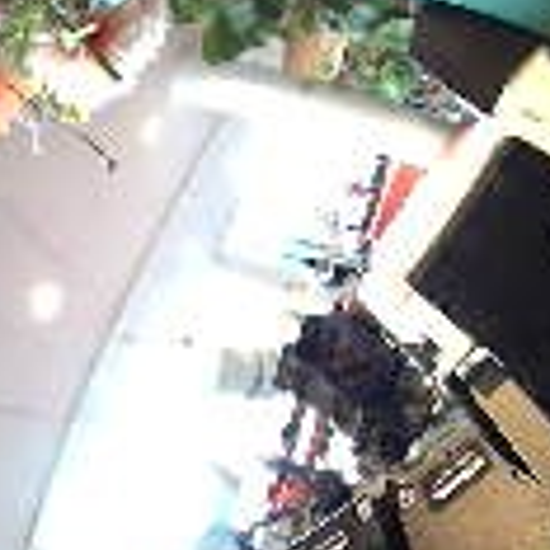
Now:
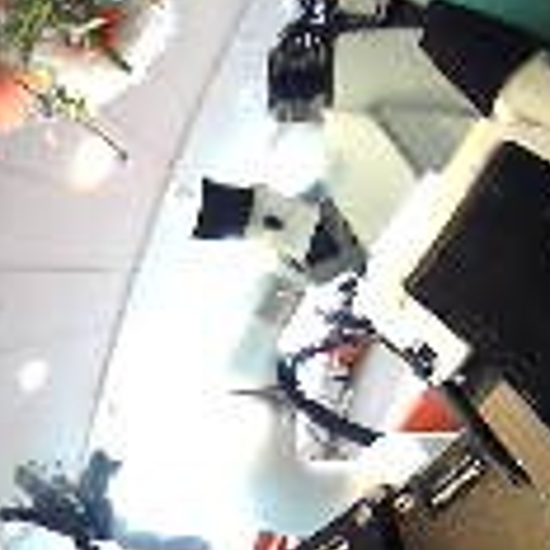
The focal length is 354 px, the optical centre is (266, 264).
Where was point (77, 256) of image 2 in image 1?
[15, 399]
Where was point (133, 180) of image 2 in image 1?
[77, 328]
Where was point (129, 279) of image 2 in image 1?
[63, 426]
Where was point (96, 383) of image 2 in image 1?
[23, 529]
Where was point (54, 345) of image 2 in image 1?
out of view
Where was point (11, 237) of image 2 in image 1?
out of view
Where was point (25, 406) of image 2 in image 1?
out of view
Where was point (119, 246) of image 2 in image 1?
[57, 392]
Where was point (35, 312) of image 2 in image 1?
out of view
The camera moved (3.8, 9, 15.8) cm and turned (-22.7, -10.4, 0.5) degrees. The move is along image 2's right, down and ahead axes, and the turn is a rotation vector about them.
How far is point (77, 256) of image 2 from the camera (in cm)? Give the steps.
In image 1: (15, 399)
Lens distortion: too large to triangulate
Depth ≈ 228.9 cm
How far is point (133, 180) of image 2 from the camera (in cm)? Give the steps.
In image 1: (77, 328)
Lens distortion: too large to triangulate
Depth ≈ 263.4 cm
